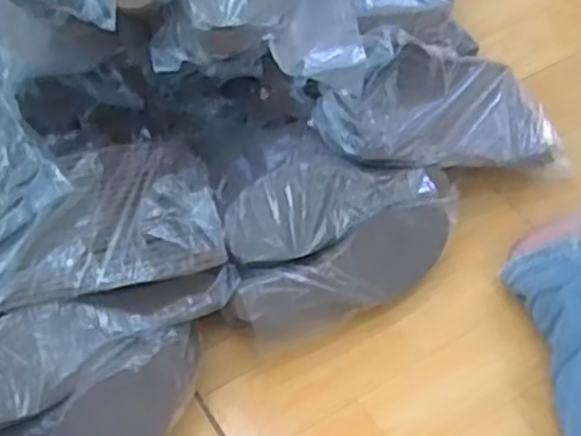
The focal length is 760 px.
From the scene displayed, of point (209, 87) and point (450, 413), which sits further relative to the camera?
point (209, 87)

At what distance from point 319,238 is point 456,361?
0.18 metres

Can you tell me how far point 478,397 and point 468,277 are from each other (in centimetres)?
12.9

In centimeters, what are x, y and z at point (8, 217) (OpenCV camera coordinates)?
(-21.8, 0.0, 58.8)

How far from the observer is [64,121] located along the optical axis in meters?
0.72

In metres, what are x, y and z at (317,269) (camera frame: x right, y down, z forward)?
(0.024, 0.047, 0.684)

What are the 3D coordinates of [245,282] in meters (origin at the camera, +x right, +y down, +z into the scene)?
(-0.039, 0.056, 0.650)

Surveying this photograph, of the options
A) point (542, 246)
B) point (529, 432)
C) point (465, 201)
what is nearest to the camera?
point (529, 432)

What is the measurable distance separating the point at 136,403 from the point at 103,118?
0.973 feet

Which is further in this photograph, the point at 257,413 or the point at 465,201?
the point at 465,201

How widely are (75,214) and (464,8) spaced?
2.188ft

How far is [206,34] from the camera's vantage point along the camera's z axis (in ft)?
1.74

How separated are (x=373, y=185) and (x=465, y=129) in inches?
5.48

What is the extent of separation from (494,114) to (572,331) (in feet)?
0.88

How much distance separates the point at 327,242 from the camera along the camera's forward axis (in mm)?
701

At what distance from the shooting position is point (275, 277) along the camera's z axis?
0.66 meters

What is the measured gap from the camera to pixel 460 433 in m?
0.68

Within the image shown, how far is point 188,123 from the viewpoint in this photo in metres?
0.79

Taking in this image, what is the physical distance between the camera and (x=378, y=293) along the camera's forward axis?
720 millimetres

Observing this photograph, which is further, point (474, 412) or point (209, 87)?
point (209, 87)

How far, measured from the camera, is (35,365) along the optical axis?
0.60 meters

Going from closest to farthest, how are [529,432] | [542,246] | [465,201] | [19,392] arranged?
[19,392], [529,432], [542,246], [465,201]

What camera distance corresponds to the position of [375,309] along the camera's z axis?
29.12 inches
